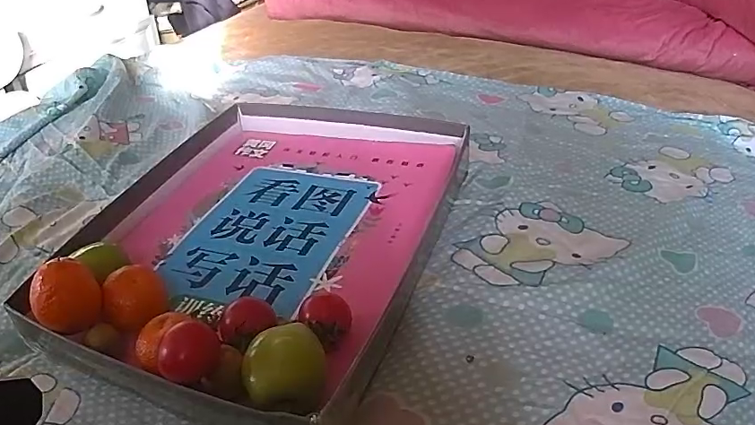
If this image were projected onto a see-through screen, is the red tomato located at (190, 348) on the right or left for viewers on the projector's side?
1: right 2: left
Answer: 2: left
Would the red tomato located at (190, 348) be in the half of this photo touching the neighbouring image if the neighbour went on the right?
1: yes 2: no
Answer: 2: no
